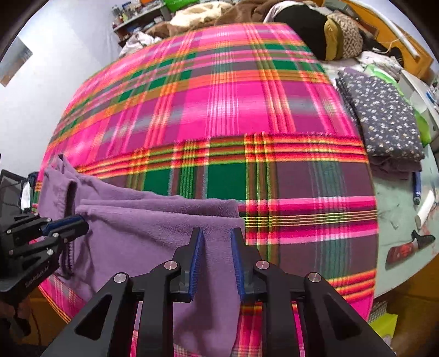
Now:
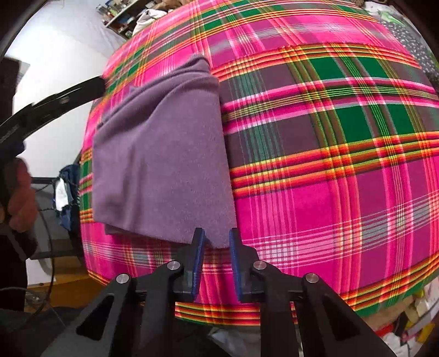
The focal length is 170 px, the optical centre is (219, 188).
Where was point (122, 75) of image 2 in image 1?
[69, 123]
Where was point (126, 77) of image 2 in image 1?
[69, 129]
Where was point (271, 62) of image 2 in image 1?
[120, 170]
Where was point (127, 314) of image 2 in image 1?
on the gripper
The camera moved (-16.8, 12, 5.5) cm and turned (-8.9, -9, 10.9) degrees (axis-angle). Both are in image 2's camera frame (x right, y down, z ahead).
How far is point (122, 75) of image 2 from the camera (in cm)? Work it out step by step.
In image 1: (69, 123)
Lens distortion: too large to triangulate
Depth by eye ~ 29.7 cm
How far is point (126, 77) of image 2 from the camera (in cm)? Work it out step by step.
In image 1: (69, 129)
Lens distortion: too large to triangulate
Depth by eye ~ 28.4 cm
